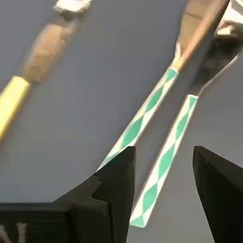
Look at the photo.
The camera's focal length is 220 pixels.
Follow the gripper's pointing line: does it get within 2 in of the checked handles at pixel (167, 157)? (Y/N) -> Y.
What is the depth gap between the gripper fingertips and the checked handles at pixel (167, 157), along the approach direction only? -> 44 mm along the approach axis.
